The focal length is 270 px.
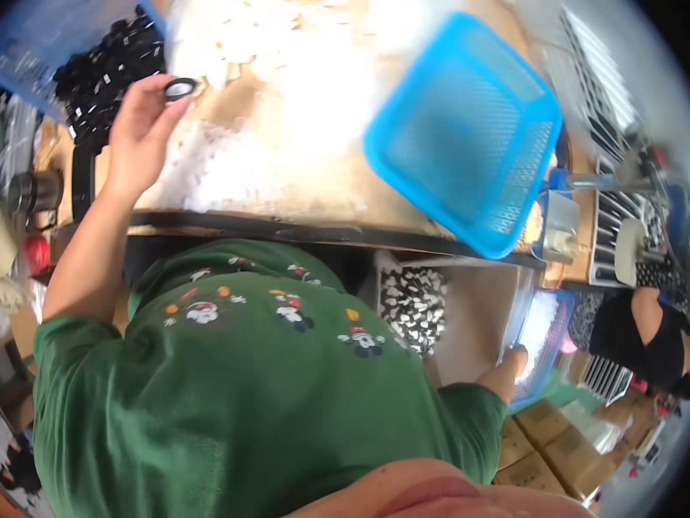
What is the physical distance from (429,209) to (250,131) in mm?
271

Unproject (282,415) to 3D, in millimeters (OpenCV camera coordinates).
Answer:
(-34, 89, 129)

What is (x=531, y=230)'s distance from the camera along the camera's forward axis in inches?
15.72

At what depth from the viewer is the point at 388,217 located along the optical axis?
0.396 m

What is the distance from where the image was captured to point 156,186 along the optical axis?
0.330 meters

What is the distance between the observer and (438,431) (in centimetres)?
20.1

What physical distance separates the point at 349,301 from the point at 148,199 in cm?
35.4

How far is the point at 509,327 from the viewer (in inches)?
22.28

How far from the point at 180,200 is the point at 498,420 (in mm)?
583

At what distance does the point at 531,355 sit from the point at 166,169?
3.719 ft

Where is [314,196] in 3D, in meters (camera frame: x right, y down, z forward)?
(-0.044, -0.091, 0.377)

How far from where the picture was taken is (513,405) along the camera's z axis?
0.714 meters

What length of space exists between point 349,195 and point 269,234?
131mm

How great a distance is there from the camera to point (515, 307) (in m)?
0.530

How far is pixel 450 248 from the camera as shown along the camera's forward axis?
1.288ft

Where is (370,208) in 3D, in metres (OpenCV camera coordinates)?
(0.039, -0.074, 0.389)

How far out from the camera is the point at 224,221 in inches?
14.20
